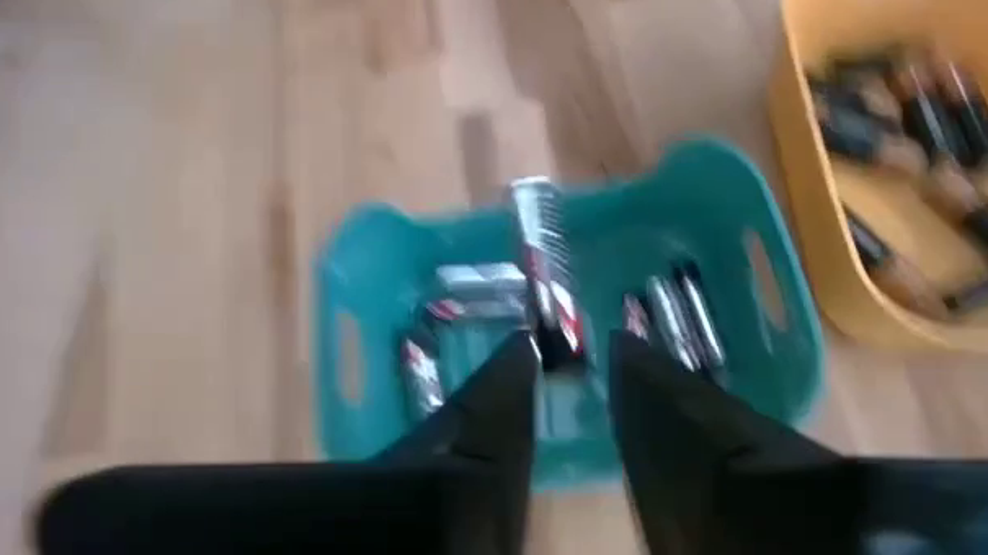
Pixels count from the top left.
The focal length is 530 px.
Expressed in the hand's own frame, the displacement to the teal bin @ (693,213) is 5.4 cm to the right, 0.2 cm up and 10.3 cm forward.
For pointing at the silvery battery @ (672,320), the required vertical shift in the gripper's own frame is down.
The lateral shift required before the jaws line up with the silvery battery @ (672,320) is 4.7 cm to the right.
